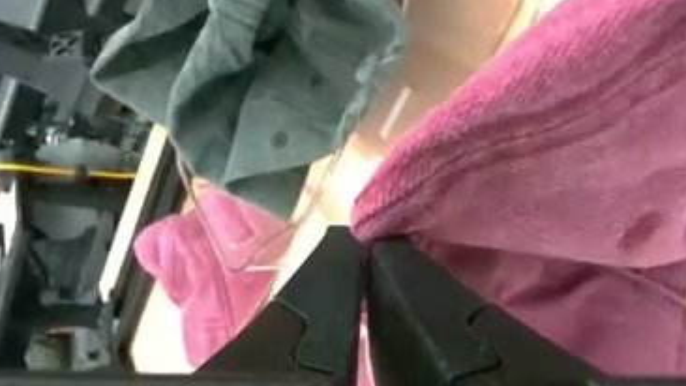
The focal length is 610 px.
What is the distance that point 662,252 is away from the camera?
0.144 metres

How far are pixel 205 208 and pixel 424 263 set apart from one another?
0.497 meters

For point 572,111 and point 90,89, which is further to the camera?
point 90,89

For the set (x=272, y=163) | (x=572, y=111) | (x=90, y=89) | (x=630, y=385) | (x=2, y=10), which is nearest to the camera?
(x=630, y=385)

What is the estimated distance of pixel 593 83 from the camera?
113 millimetres

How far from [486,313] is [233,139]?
296 mm

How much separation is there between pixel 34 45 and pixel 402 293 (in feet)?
1.948

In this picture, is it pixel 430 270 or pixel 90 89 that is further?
pixel 90 89

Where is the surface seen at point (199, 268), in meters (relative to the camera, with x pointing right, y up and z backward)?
(-0.132, -0.069, -0.553)

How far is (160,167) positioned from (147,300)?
0.558 ft

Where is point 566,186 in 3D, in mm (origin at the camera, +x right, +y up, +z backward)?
(45, 2, -127)

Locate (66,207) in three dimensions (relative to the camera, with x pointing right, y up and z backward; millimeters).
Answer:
(-1007, -51, -2150)

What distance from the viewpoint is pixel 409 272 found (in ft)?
0.275

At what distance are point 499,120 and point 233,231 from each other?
447mm

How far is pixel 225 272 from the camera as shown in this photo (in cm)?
54.1

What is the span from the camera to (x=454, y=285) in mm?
80

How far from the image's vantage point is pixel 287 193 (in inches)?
13.81

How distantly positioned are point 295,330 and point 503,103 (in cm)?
6.0

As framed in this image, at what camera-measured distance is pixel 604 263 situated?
0.470 feet

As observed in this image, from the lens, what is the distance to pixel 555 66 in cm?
10.7

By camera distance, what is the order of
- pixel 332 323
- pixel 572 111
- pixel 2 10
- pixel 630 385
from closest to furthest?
pixel 630 385 → pixel 332 323 → pixel 572 111 → pixel 2 10

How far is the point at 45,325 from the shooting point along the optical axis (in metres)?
2.647

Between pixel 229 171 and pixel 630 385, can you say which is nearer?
pixel 630 385
